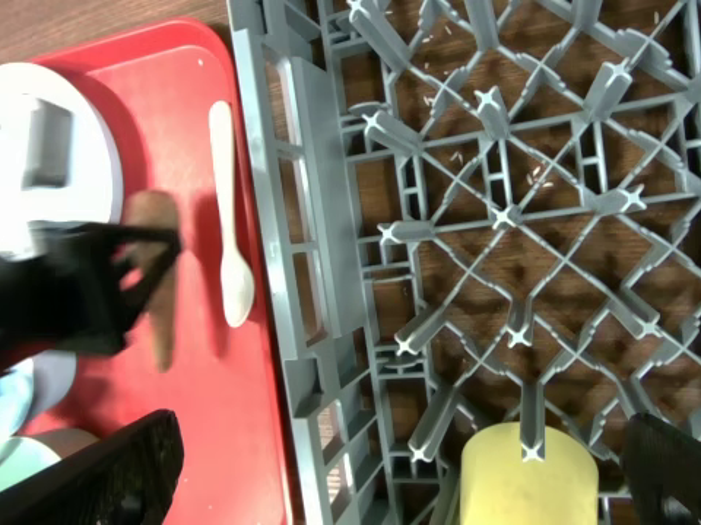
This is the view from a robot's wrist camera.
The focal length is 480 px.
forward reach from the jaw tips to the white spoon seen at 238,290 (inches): 9
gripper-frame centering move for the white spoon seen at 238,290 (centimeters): left: 12, down: 9
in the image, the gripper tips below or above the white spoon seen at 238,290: below
